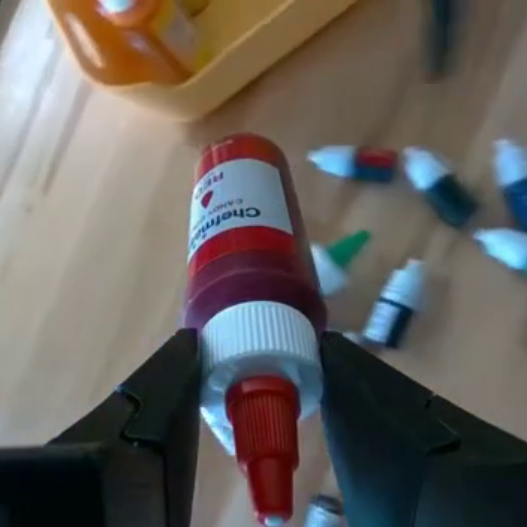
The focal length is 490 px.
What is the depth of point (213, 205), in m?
0.135
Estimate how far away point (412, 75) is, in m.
0.280
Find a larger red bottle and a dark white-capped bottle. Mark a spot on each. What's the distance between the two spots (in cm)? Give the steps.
Larger red bottle: pixel (255, 301), depth ≈ 10.3 cm
Dark white-capped bottle: pixel (397, 304), depth ≈ 24.7 cm
Offset in the image plane ≈ 8.2 cm
Depth offset = 24.7 - 10.3 = 14.4 cm
Total distance = √(offset in the image plane² + depth offset²) = √(8.2² + 14.4²) = 16.6 cm
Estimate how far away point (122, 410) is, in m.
0.068
